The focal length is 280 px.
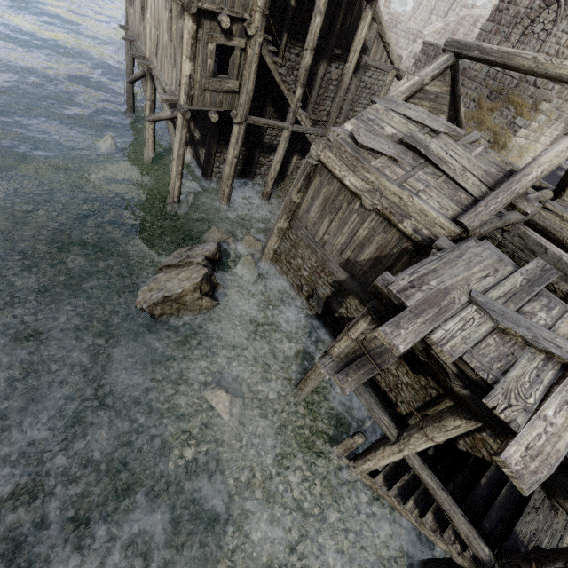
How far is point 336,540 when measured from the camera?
6539 mm

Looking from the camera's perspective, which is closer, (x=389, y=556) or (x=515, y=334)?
(x=515, y=334)

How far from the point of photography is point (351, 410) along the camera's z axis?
868cm

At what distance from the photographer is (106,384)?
24.8 feet

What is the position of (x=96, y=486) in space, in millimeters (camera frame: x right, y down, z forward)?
(-4071, 4399, 6160)

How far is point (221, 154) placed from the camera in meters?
14.5

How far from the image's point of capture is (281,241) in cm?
1100

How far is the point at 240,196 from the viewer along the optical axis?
1516 cm

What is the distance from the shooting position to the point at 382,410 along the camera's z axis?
20.3 feet

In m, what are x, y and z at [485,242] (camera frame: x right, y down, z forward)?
(4.21, -0.86, 5.95)

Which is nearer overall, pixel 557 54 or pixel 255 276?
pixel 255 276

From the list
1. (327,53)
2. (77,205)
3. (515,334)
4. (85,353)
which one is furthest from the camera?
(327,53)

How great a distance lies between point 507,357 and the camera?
4285 millimetres

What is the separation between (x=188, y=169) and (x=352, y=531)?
16.8 metres

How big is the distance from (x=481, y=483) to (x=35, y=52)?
34.3 m

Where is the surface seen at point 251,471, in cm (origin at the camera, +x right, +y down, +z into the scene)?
(-81, 469, 709)

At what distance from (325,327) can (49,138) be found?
55.0 feet

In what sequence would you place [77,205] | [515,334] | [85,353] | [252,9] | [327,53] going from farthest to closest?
[327,53], [77,205], [252,9], [85,353], [515,334]

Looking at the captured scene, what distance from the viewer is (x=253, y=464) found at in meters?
7.20

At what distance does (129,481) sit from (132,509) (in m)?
0.55

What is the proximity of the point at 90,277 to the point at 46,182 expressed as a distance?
241 inches

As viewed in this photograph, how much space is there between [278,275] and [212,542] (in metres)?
8.26
